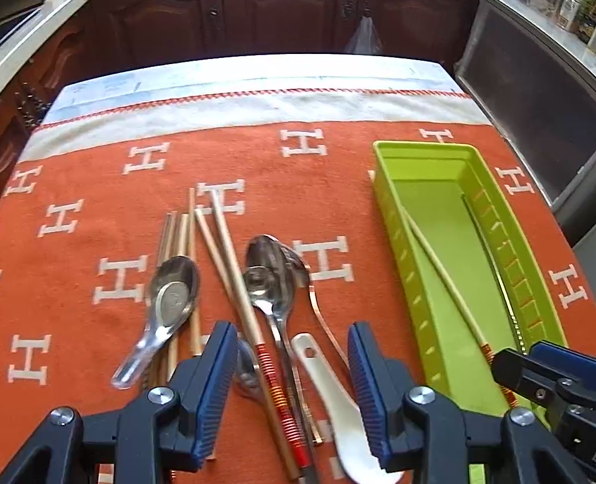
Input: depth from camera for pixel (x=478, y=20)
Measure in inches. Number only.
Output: 30.6
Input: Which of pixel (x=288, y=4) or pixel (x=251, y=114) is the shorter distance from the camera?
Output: pixel (x=251, y=114)
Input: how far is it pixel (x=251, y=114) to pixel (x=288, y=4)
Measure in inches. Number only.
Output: 24.0
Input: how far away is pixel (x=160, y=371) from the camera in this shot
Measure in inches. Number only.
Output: 8.9
